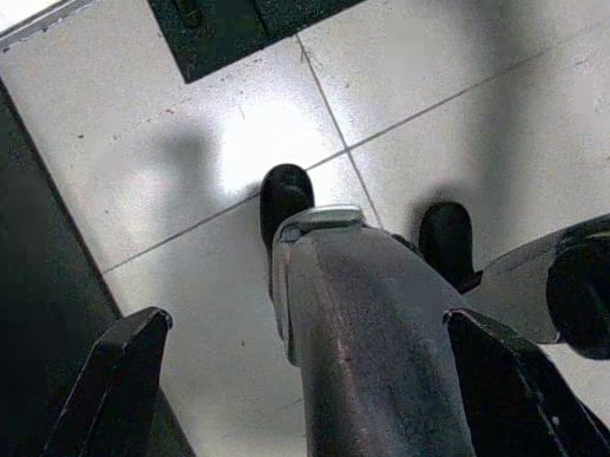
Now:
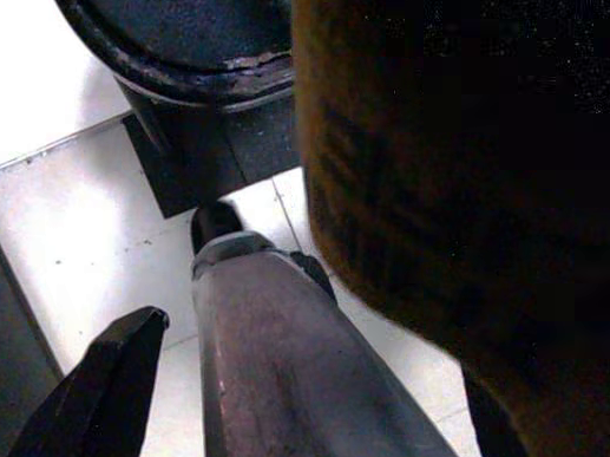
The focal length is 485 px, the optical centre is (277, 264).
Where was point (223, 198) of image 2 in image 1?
[246, 58]
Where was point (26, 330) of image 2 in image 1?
[51, 199]
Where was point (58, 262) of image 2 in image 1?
[80, 137]
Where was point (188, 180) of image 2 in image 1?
[206, 38]
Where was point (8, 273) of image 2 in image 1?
[31, 144]
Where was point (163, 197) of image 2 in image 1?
[183, 60]
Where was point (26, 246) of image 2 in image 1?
[47, 120]
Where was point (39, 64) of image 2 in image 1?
out of view
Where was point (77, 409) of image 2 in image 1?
on the gripper
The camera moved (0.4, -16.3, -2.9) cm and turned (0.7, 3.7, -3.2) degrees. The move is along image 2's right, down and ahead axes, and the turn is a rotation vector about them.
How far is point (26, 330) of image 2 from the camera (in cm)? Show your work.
Same point in image 1: (51, 199)
Lens distortion: small
Without the rotation = (51, 199) rotated by (-0.7, -3.7, 3.2) degrees = (16, 189)
Disparity in y = 189 - 330 = -141 px
Pixels from centre = 189 - 264 = -75 px
Depth = (focal length × move down - pixels from centre × move ahead) / disparity = (485 × (-16.3) - (-75) × (-2.9)) / (-141) = (-7905.5 - 217.5) / (-141) = -8123 / (-141) = 57.6 cm
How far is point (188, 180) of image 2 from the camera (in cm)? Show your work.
Same point in image 1: (206, 38)
Lens distortion: small
Without the rotation = (206, 38) rotated by (-0.7, -3.7, 3.2) degrees = (187, 38)
Disparity in y = 38 - 180 = -142 px
Pixels from centre = 38 - 264 = -226 px
Depth = (focal length × move down - pixels from centre × move ahead) / disparity = (485 × (-16.3) - (-226) × (-2.9)) / (-142) = (-7905.5 - 655.4) / (-142) = -8560.9 / (-142) = 60.3 cm
